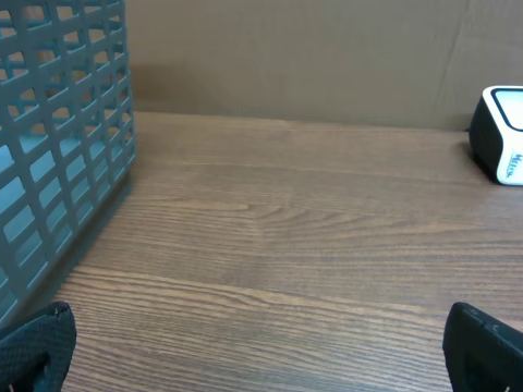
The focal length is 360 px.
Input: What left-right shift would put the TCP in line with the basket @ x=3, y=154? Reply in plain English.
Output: It comes to 15.6 cm to the left.
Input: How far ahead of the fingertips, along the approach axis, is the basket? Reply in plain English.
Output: 13.8 cm in the pointing direction.
